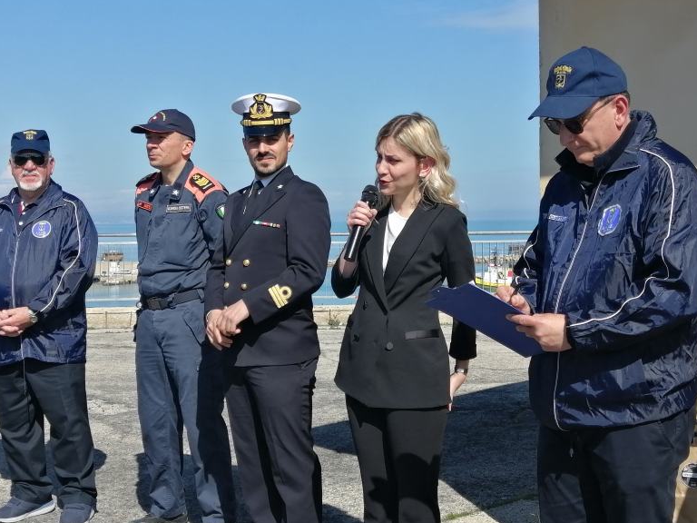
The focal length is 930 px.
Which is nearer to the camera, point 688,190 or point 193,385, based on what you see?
point 688,190

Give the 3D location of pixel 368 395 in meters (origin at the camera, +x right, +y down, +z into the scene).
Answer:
(0.08, 0.55, 3.83)

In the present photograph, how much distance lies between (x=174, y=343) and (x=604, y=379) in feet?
8.59

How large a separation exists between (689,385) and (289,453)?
1.97m

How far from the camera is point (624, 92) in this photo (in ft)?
10.2

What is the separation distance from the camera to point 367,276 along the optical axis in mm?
3998

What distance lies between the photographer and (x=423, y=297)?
12.7 ft

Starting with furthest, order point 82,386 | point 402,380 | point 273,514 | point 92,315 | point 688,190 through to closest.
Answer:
point 92,315 → point 82,386 → point 273,514 → point 402,380 → point 688,190

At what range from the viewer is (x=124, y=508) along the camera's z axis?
5.60m

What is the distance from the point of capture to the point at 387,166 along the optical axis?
154 inches

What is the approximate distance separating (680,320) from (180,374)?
9.44 feet

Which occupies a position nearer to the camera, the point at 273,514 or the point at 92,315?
the point at 273,514

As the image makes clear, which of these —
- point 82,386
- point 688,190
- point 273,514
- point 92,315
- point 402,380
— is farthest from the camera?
point 92,315

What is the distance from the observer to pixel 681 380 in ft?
9.79

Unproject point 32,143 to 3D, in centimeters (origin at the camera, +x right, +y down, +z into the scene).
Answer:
(-183, -68, 537)

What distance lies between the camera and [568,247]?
125 inches

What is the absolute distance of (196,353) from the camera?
4972 mm

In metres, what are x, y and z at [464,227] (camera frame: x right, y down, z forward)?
(0.49, -0.14, 3.95)

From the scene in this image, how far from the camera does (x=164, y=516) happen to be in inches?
203

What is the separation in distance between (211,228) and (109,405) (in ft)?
13.4

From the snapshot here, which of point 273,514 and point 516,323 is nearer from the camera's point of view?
point 516,323

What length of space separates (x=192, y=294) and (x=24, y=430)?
1.41 m

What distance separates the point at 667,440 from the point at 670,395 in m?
0.15
